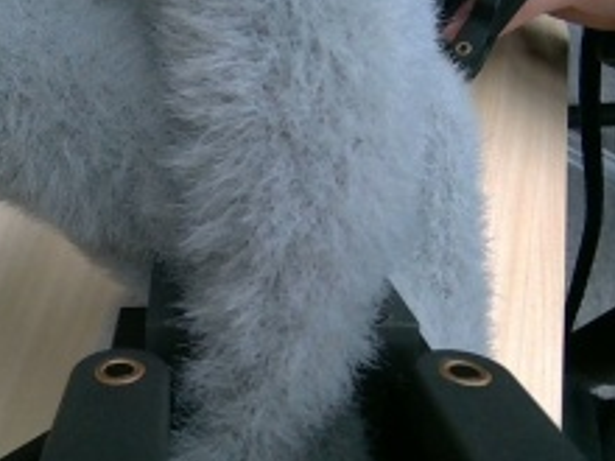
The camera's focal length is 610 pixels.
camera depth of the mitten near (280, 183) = 3.1 in.
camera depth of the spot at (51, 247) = 7.4 in.
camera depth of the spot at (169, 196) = 3.4 in.
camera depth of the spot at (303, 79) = 3.1 in.
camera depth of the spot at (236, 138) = 3.1 in.
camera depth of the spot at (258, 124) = 3.1 in.
